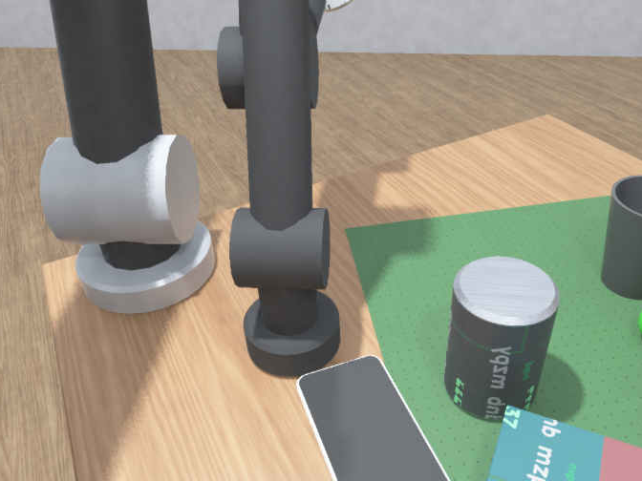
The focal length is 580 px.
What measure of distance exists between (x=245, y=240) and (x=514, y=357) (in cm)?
21.2

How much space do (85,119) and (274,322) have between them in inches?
9.51

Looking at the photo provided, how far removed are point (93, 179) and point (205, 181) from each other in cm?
185.6

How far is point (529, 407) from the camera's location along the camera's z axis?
17.85 inches

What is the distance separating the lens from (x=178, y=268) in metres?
0.572

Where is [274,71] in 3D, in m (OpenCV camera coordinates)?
(-0.033, -0.119, 0.408)

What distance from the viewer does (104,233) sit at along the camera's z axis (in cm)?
53.7

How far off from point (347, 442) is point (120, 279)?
275 mm

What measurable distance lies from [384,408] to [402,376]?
0.044m

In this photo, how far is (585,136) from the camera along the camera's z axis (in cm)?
81.9

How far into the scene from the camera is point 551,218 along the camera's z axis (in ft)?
2.177

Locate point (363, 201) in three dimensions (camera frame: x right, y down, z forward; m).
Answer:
(0.052, -0.048, 0.715)

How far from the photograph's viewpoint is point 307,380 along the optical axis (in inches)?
19.04

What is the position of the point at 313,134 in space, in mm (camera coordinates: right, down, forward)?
(-32, -484, 2638)

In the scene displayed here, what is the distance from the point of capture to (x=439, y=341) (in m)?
0.521

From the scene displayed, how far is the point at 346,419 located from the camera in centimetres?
45.0

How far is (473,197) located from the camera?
2.329 feet
